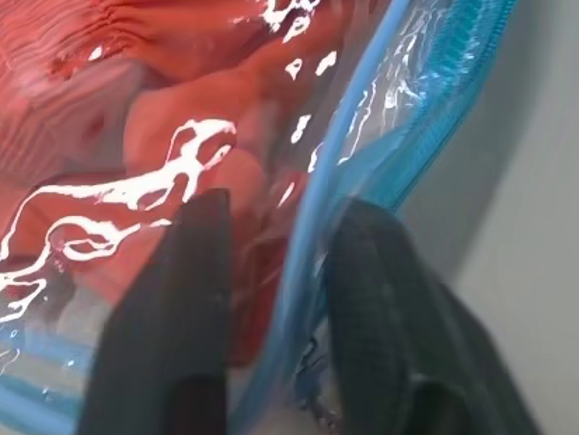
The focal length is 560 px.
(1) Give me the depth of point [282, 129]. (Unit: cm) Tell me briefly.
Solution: Point [282, 129] has a depth from the camera of 11.4 centimeters.
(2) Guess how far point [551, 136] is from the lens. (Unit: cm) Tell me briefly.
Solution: The camera sees point [551, 136] at a depth of 13.7 centimeters.
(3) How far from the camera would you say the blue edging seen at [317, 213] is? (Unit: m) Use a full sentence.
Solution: Along the camera's viewing axis, the blue edging seen at [317, 213] is 0.088 meters out.
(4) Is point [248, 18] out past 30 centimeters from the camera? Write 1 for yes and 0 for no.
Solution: 0
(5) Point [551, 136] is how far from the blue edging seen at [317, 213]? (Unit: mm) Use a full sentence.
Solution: Point [551, 136] lies at a distance from the blue edging seen at [317, 213] of about 78 millimeters.
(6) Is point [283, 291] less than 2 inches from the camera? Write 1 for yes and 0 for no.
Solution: 0
